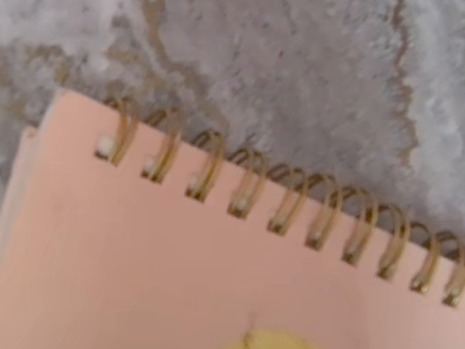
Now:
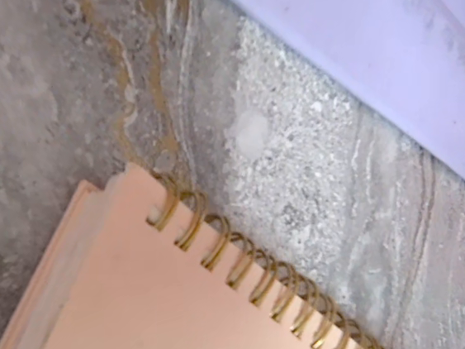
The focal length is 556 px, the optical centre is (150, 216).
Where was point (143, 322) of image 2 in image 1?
moved
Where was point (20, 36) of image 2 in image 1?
[444, 84]
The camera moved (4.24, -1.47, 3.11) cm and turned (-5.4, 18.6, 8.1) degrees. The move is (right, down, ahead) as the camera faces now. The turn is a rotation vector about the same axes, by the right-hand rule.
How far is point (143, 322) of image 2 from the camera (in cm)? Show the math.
In image 1: it moved, so can't triangulate
Depth ≈ 10.8 cm
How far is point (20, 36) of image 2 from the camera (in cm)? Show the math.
In image 1: (444, 84)
Lens distortion: small, but non-square pixels can throw off triangulation
Depth ≈ 10.3 cm
